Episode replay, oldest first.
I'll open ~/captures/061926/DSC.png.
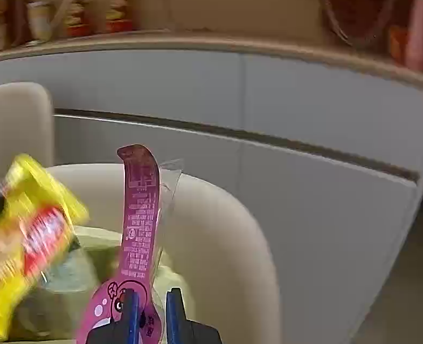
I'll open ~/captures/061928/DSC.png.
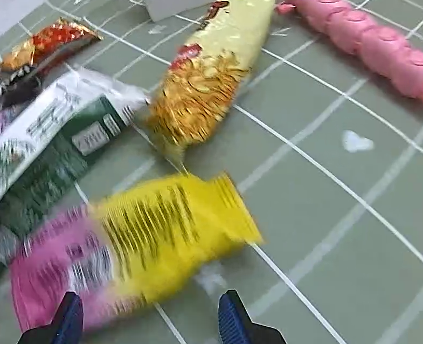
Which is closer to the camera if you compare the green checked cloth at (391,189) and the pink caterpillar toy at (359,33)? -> the green checked cloth
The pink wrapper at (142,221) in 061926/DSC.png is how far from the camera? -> 0.138 metres
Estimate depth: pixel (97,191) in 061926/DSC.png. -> 0.351 metres
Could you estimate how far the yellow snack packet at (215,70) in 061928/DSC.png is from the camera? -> 0.172 metres
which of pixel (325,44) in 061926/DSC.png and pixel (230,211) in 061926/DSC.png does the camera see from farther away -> pixel (325,44) in 061926/DSC.png
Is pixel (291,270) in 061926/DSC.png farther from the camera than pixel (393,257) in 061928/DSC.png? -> yes
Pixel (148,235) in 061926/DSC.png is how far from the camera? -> 0.135 metres
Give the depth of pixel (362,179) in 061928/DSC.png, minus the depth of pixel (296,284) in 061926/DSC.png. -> -0.735 metres
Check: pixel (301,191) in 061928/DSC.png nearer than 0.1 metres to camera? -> no
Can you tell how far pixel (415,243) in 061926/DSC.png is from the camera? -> 1.575 metres
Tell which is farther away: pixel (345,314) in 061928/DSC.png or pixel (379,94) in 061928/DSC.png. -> pixel (379,94) in 061928/DSC.png
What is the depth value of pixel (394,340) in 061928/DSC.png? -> 0.106 metres
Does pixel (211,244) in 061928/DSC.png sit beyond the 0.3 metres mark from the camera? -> no
